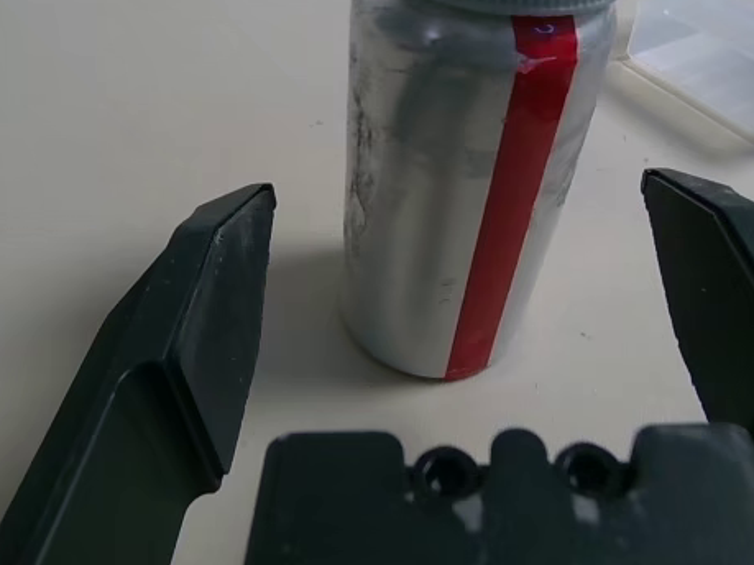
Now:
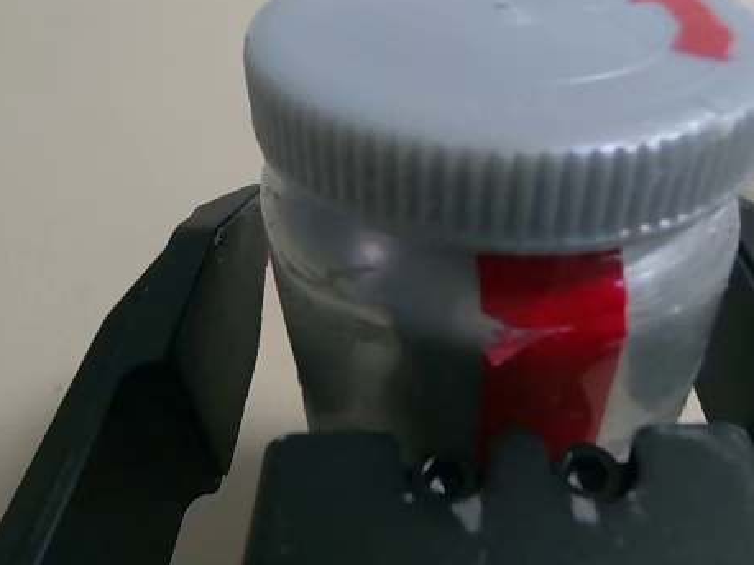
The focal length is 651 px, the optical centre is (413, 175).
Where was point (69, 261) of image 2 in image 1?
[46, 148]
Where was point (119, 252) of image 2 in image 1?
[89, 138]
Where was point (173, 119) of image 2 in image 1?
[96, 27]
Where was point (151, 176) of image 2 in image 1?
[95, 76]
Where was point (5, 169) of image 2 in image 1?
out of view
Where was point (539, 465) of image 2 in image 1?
on the gripper
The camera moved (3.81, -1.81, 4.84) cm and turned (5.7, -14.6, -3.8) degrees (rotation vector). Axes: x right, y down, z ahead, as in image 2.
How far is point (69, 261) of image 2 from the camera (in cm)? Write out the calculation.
Match in image 1: (46, 148)
Lens distortion: small
Corrected for the turn = (46, 148) rotated by (-5.7, 14.6, 3.8) degrees = (241, 196)
Disparity in x = 241 - 69 = 172 px
Pixels from centre = 241 - 413 = -172 px
Depth = (focal length * move right - pixels from centre * move ahead) / disparity = (651 * 3.81 - (-172) * 4.84) / 172 = (2480.31 - (-832.48)) / 172 = 3312.79 / 172 = 19.3 cm
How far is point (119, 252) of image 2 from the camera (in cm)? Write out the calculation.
Match in image 1: (89, 138)
Lens distortion: small
Corrected for the turn = (89, 138) rotated by (-5.7, 14.6, 3.8) degrees = (277, 189)
Disparity in x = 277 - 119 = 158 px
Pixels from centre = 277 - 413 = -136 px
Depth = (focal length * move right - pixels from centre * move ahead) / disparity = (651 * 3.81 - (-136) * 4.84) / 158 = (2480.31 - (-658.24)) / 158 = 3138.55 / 158 = 19.9 cm
